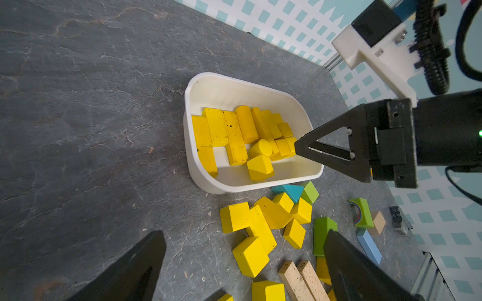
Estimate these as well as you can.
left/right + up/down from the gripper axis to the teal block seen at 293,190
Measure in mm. Move the gripper 87mm to the right and 105mm down.
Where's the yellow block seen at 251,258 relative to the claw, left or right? Easy: right.
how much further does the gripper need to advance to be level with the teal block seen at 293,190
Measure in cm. Roughly 16.2cm ahead of the tips.
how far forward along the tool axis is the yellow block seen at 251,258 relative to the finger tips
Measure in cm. The yellow block seen at 251,258: 6.2cm.
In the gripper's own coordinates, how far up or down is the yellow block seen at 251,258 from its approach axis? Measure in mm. The gripper should go 117mm down.
